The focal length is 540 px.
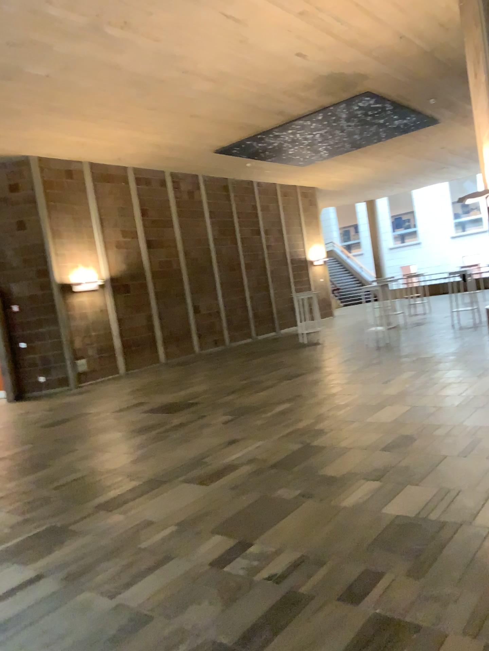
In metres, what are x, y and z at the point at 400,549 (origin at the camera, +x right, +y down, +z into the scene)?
(0.80, 1.17, 2.80)

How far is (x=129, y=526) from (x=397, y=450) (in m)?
2.12

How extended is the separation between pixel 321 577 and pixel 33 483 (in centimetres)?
316

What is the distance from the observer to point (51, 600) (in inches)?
111

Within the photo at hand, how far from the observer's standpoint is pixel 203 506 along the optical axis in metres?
3.79

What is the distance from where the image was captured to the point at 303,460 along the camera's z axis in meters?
4.41

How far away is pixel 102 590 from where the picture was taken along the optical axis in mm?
2844

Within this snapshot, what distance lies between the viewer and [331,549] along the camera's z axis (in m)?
2.91

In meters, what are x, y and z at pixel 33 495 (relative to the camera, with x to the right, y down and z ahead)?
(-1.78, 1.45, 4.54)

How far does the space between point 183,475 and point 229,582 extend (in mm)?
1787

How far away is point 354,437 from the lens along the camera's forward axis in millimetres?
4785

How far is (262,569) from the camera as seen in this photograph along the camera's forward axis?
111 inches

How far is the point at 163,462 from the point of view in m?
4.85

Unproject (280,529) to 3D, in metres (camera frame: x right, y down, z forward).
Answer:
(0.21, 1.24, 3.25)

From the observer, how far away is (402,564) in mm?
2654
